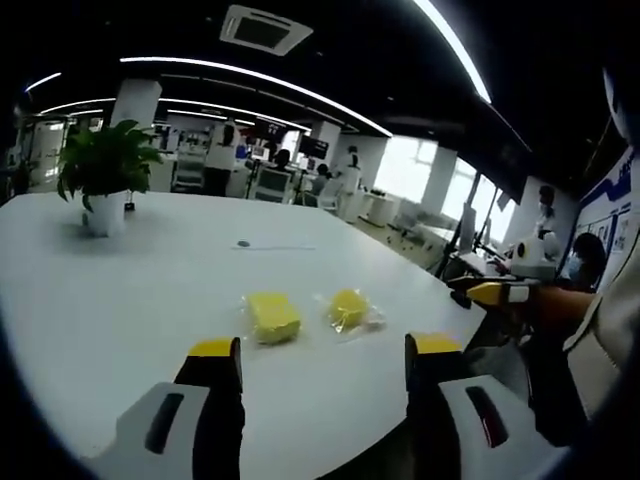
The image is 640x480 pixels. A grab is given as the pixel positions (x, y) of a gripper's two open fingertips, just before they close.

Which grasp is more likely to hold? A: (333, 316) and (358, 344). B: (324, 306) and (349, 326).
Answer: B

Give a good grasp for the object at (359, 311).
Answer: [[327, 302], [362, 323]]

